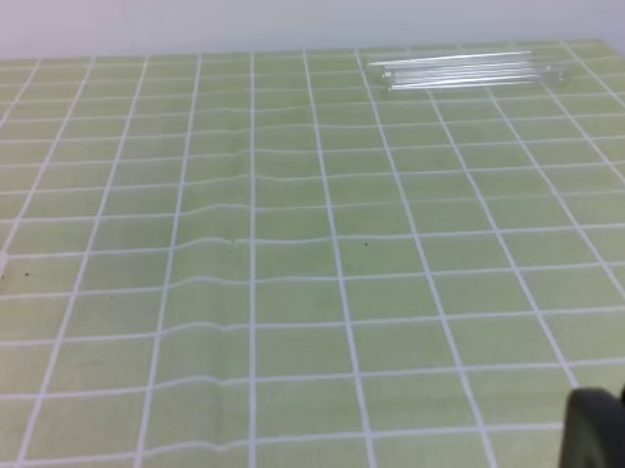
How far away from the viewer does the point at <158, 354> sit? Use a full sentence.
From where the picture was taken, the point at <158, 354> is about 37.0 cm away.
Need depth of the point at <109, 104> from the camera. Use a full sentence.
The point at <109, 104> appears at a camera distance of 64.2 cm.
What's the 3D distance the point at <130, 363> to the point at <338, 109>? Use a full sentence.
The distance of the point at <130, 363> from the point at <338, 109> is about 32.2 cm.
